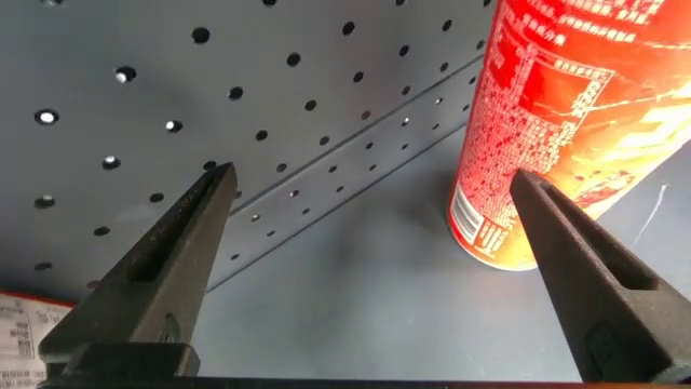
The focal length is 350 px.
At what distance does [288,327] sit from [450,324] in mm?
87

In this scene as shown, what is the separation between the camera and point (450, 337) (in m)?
0.181

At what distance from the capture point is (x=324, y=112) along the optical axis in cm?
15.9

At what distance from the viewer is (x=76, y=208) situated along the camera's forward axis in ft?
0.413

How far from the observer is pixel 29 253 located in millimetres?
129

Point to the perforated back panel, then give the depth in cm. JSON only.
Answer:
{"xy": [216, 97], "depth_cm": 12.4}

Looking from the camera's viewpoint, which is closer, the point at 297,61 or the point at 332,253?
the point at 297,61

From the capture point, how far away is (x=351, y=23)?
132 millimetres

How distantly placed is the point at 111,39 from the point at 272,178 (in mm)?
89

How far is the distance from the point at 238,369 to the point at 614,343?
172 millimetres

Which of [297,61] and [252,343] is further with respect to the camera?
[252,343]

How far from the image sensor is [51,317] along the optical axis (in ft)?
0.445

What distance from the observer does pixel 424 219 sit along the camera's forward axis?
0.213 meters

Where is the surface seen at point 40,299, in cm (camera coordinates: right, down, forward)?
(-12.0, 4.0, 13.8)

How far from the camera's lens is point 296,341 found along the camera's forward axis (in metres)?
0.190

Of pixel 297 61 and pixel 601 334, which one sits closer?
pixel 601 334

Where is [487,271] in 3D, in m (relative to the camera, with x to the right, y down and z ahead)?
(0.079, 0.040, 0.194)

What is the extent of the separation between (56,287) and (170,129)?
3.53 inches
